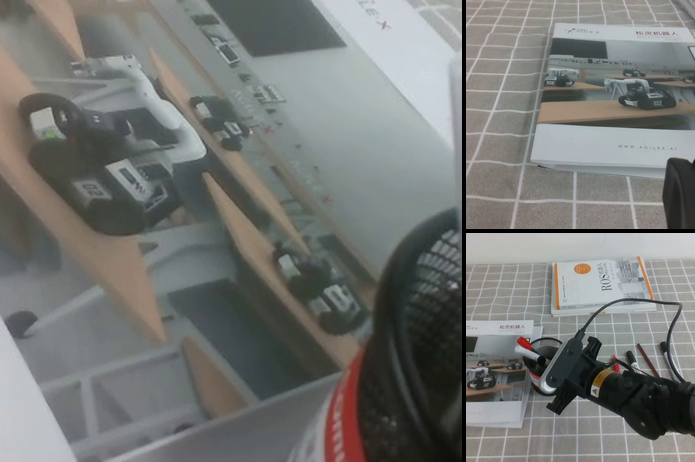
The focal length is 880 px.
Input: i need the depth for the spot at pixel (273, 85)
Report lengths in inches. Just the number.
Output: 13.0
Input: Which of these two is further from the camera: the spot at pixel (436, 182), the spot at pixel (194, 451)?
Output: spot at pixel (436, 182)
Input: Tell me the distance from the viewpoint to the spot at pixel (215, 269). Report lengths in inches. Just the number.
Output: 10.1
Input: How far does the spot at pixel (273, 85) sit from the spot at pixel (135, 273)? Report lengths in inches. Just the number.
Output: 4.6
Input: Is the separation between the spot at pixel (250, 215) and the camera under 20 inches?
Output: yes
